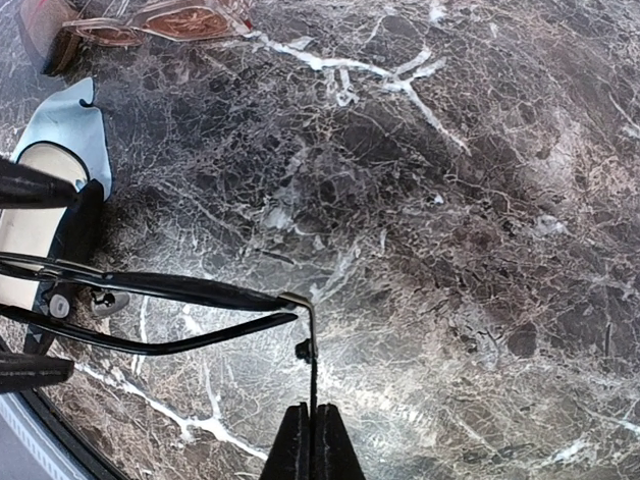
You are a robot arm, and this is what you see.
Say the depth of the point at (540, 212).
(a) 13.9 cm (b) 27.9 cm
Answer:
(a) 13.9 cm
Say the depth of the reddish-brown sunglasses at (182, 17).
(a) 30.5 cm (b) 49.3 cm (c) 18.9 cm
Answer:
(c) 18.9 cm
Say the depth of the point at (481, 359).
(a) 43.9 cm (b) 14.7 cm (c) 25.4 cm (d) 8.5 cm
Answer:
(b) 14.7 cm
Say the depth of the point at (575, 238).
(a) 21.8 cm (b) 13.4 cm
Answer:
(b) 13.4 cm
Say the depth of the table at (473, 201).
(a) 14.8 cm (b) 35.3 cm (c) 54.4 cm (d) 22.8 cm
Answer:
(a) 14.8 cm
